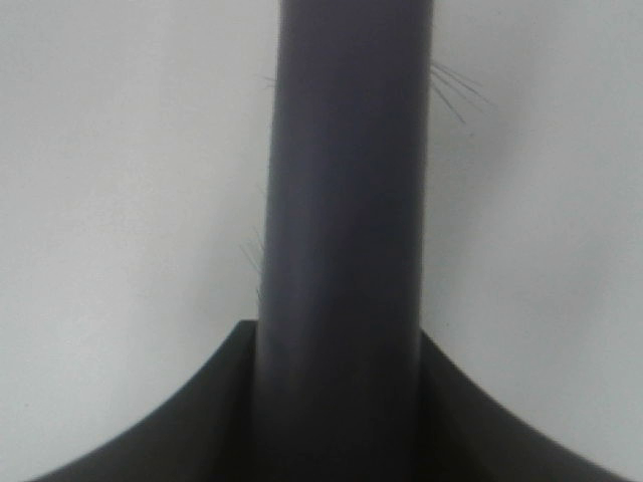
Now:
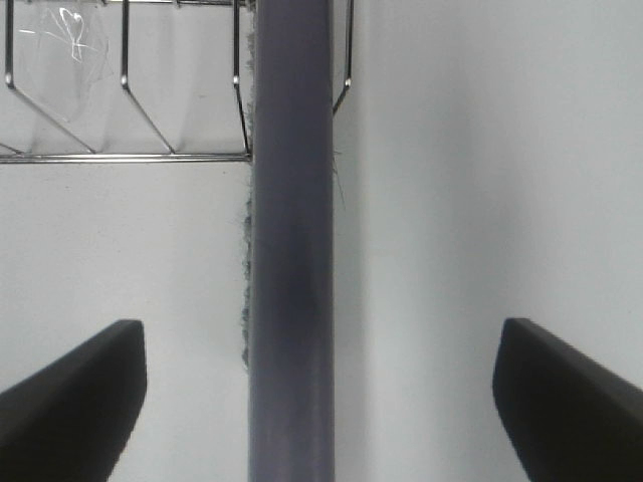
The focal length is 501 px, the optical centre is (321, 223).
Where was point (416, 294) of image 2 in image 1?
out of view
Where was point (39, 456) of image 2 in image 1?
on the gripper
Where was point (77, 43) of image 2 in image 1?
out of view
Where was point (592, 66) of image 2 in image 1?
out of view
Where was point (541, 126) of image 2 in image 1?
out of view
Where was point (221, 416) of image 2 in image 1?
[537, 179]
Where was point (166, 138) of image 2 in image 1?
out of view
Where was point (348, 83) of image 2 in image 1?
out of view
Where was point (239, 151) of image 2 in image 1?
out of view
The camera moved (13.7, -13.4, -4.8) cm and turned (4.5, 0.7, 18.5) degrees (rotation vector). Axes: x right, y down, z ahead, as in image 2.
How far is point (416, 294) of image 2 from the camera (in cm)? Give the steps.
In image 1: out of view, so can't triangulate
Depth by eye ≈ 28.5 cm
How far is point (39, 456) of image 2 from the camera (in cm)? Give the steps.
In image 1: it moves with the camera, so can't triangulate
Depth by eye ≈ 7.6 cm
